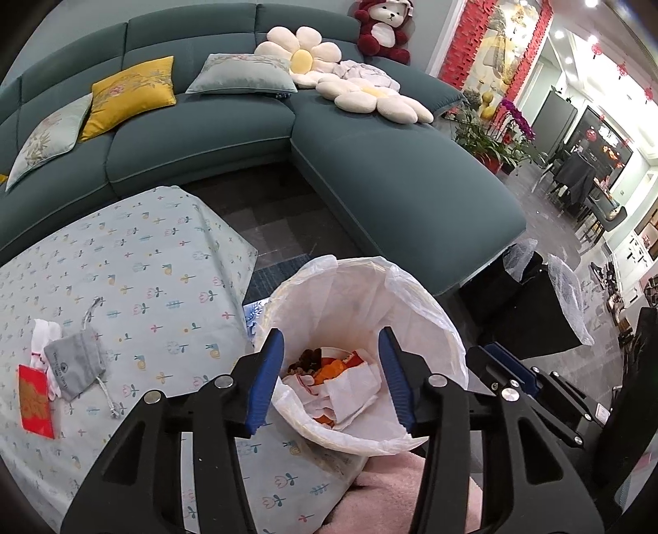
Prompt: which of point (343, 429) and the teal sectional sofa located at (391, 180) does the camera see from farther away
Reply in plain English.
Response: The teal sectional sofa located at (391, 180) is farther.

Prompt: How far does the camera sit from point (245, 450)? Reply in plain English.
Response: Looks like 19.7cm.

Prompt: How far does the camera sit from the lined trash bin located at (427, 304)? Reply in plain English.
Response: Roughly 33.0cm.

Prompt: If you measured from the camera, would point (226, 152) or the tabletop located at (136, 263) be closer? Reply in plain English.
Response: The tabletop located at (136, 263) is closest.

Prompt: Between point (373, 56) and point (402, 461), what's closest to the camera? Reply in plain English.
Response: Pretty sure it's point (402, 461).

Prompt: At what distance from the camera does point (299, 134) appear? Reply in plain English.
Response: That's 80.4cm.

